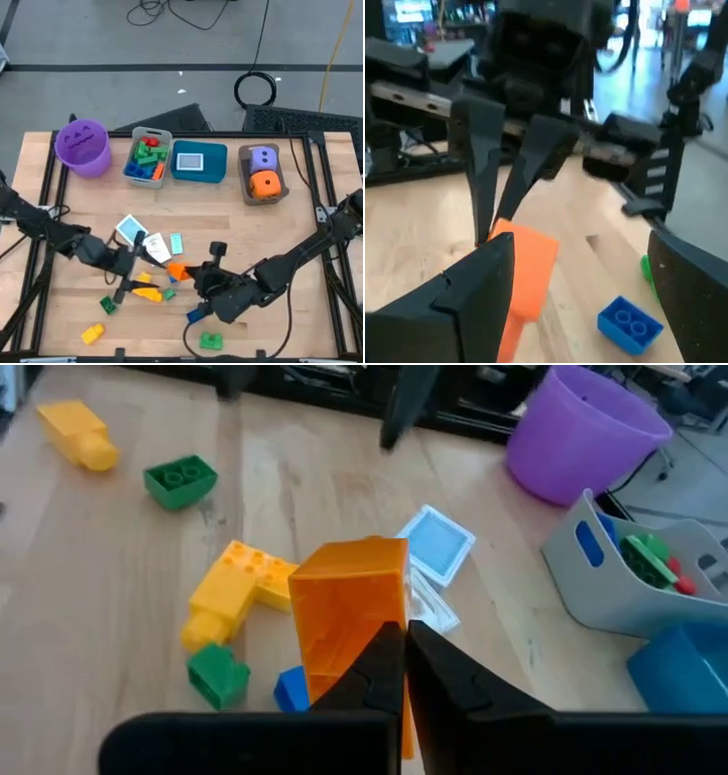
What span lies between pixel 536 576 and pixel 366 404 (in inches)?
12.08

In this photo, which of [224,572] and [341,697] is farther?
[224,572]

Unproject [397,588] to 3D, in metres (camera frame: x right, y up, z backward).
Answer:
(0.008, -0.005, -0.102)

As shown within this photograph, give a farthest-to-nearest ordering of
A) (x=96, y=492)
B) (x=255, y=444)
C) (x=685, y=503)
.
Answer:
(x=685, y=503), (x=255, y=444), (x=96, y=492)

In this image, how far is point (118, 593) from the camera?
24.8 centimetres

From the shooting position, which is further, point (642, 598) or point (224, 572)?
point (642, 598)

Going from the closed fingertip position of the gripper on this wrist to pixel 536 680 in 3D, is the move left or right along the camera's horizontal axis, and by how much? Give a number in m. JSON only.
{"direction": "right", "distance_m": 0.139}

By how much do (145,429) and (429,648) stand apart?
0.380 meters

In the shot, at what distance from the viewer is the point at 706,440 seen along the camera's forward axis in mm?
3512

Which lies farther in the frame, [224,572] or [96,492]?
[96,492]

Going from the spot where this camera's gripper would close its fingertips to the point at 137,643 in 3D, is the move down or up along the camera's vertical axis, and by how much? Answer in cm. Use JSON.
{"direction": "down", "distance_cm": 2.8}

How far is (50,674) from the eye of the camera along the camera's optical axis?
207 mm

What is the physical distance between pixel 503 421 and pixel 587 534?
11.93 inches

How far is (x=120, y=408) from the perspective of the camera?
35.5cm

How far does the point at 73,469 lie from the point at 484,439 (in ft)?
1.717

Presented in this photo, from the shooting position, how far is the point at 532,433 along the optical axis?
0.482m

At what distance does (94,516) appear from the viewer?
0.277m

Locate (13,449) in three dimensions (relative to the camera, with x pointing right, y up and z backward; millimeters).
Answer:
(-278, 95, -287)

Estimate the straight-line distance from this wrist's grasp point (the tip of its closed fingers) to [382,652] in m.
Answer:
0.029

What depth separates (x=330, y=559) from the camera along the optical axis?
4.61 inches

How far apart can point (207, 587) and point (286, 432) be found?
249 millimetres

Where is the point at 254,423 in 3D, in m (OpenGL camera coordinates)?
(-0.126, 0.165, -0.411)

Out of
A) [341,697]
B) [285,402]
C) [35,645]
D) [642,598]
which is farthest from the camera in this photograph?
[285,402]

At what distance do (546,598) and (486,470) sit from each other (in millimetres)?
218

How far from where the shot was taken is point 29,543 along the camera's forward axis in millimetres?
248

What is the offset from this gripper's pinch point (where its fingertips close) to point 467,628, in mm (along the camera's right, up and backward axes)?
(80, -34, -224)

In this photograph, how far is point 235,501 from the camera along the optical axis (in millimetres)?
333
